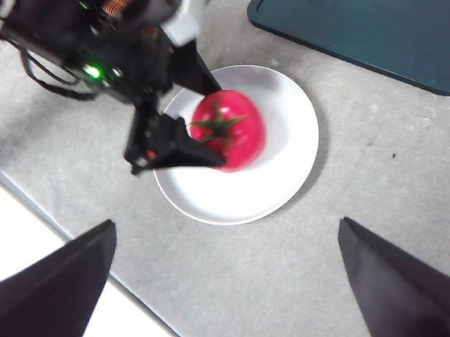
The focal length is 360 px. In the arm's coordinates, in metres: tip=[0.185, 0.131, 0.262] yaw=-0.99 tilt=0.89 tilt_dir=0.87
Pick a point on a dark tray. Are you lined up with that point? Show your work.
Dark tray: at (394, 14)
Spot straight below the gripper: (314, 293)
Offset right in the picture ≈ 0.118 m
Offset up in the picture ≈ 0.285 m
Picture right, in the arm's axes = (cos(yaw), sin(yaw)) = (cos(-0.99), sin(-0.99)) = (0.549, -0.836)
Picture up, in the arm's axes = (-sin(yaw), cos(yaw)) = (0.836, 0.549)
Move = offset right × picture right + offset up × picture up = 0.118 × (0.549, -0.836) + 0.285 × (0.836, 0.549) = (0.303, 0.058) m
New position = tip + move = (0.185, 0.131) + (0.303, 0.058) = (0.488, 0.189) m
Length of the move = √(0.303² + 0.058²) = 0.309 m
Lined up (within 0.02 m)? 0.309 ≥ 0.02, so no
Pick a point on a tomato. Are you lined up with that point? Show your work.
Tomato: at (227, 122)
Spot straight below the gripper: (314, 293)
Offset right in the picture ≈ -0.059 m
Offset up in the picture ≈ 0.147 m
Picture right, in the arm's axes = (cos(yaw), sin(yaw)) = (cos(-0.99), sin(-0.99)) = (0.549, -0.836)
Picture up, in the arm's axes = (-sin(yaw), cos(yaw)) = (0.836, 0.549)
Move = offset right × picture right + offset up × picture up = -0.059 × (0.549, -0.836) + 0.147 × (0.836, 0.549) = (0.091, 0.130) m
New position = tip + move = (0.185, 0.131) + (0.091, 0.130) = (0.276, 0.261) m
Length of the move = √(0.091² + 0.130²) = 0.159 m
Lined up (within 0.02 m)? 0.159 ≥ 0.02, so no
